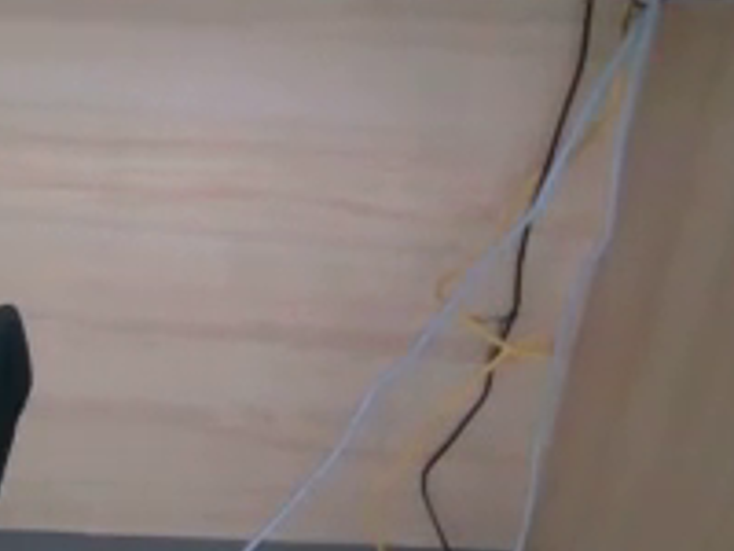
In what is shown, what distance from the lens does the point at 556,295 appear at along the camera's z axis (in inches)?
43.66

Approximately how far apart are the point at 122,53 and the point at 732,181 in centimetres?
48.8

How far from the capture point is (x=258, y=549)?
1.350 m

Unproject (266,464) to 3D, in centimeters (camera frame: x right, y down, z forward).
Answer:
(-10.4, 20.1, 128.9)

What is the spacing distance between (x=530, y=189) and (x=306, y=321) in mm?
250

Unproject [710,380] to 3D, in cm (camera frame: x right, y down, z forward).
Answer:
(21.2, 6.6, 75.0)

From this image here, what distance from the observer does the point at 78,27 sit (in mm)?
970

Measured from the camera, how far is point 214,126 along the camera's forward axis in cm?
102.2

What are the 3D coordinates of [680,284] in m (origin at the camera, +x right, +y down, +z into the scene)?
(0.212, 0.008, 0.825)

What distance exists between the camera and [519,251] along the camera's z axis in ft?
3.553

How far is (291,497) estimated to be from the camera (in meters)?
1.323

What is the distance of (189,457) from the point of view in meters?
1.286

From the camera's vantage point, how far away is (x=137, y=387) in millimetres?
1221

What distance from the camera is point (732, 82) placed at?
74.9 cm

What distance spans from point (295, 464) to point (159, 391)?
0.167 metres

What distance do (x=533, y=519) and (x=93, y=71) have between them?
0.642m
